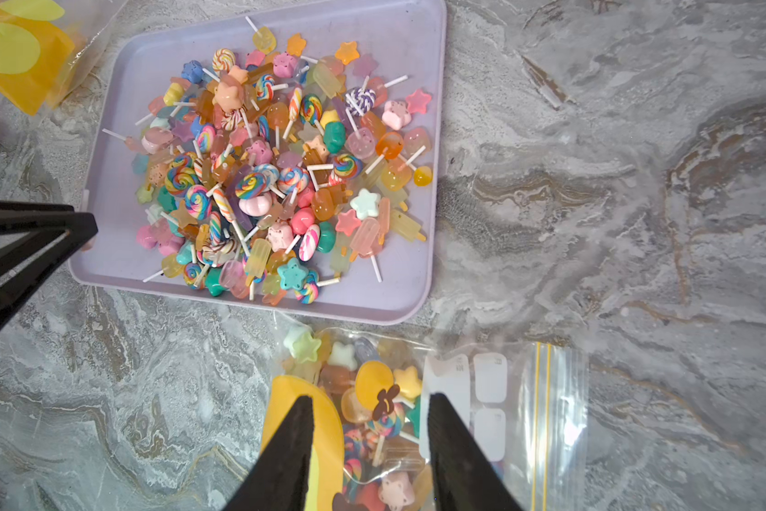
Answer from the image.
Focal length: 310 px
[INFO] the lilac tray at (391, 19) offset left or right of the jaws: right by 0.8 inches
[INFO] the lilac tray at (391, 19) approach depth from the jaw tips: 10.5 inches
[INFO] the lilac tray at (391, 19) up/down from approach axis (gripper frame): up by 5.1 inches
